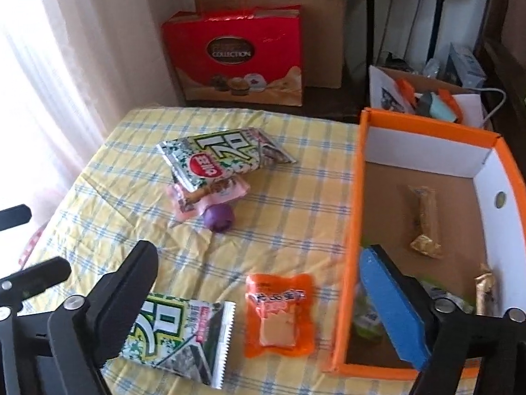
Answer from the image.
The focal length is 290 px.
- the purple ball range from camera: 27.4 cm.
- distance from camera to the orange packet at pixel (280, 326): 21.0 cm.
- the purple ball grip opening: 3.0 cm.
